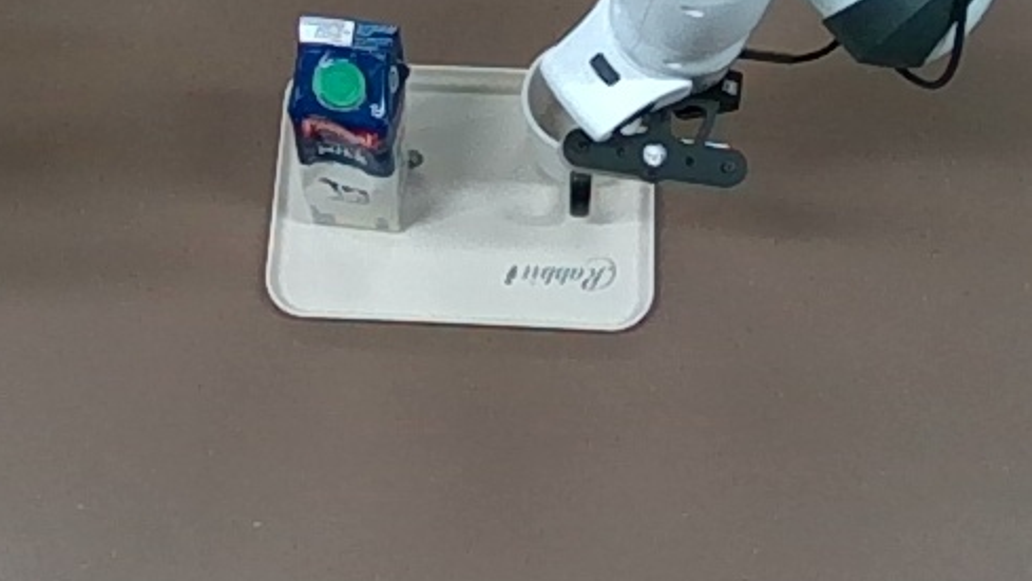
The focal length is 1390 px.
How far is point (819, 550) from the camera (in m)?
1.026
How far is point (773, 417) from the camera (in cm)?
106.5
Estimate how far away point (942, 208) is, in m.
1.120
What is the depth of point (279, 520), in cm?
104.3
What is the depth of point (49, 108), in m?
1.167
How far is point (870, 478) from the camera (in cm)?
104.4
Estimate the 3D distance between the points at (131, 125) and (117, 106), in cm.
2.3
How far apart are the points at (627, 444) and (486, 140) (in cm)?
27.2
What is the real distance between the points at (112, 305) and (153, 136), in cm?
14.7
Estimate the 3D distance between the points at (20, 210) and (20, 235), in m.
0.023
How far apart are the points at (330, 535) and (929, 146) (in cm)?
57.4
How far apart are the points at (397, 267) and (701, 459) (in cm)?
27.8
